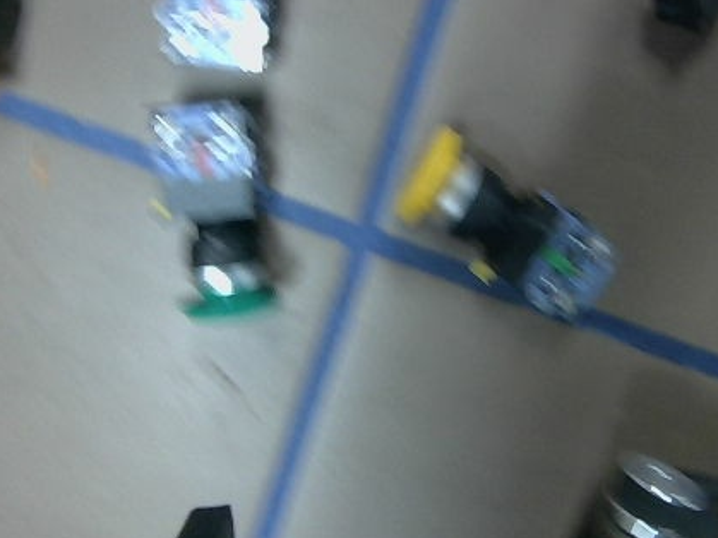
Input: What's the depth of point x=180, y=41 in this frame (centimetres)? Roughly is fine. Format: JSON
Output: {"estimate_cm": 31}
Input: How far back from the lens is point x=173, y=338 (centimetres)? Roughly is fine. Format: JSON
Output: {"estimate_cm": 34}
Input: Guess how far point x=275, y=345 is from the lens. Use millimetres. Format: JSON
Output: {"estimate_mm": 334}
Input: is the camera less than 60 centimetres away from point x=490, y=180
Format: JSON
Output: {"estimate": true}
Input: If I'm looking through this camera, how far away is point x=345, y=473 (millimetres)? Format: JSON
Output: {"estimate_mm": 342}
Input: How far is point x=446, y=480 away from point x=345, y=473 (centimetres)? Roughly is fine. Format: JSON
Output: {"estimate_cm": 4}
